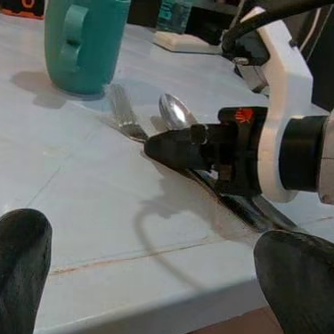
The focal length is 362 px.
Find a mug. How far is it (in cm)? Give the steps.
Location: (80, 44)
Edge pixels: (44, 37), (119, 50)
Apparent span = √((119 - 44)² + (50 - 37)²) = 76 px
Physical span ≈ 7.2 cm
Distance from the camera = focal length × physical span / apparent span = 362 × 7.2 / 76 = 34.3 cm
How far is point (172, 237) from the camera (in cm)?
21.5
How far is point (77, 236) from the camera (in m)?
0.20
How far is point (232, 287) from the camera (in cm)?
19.4
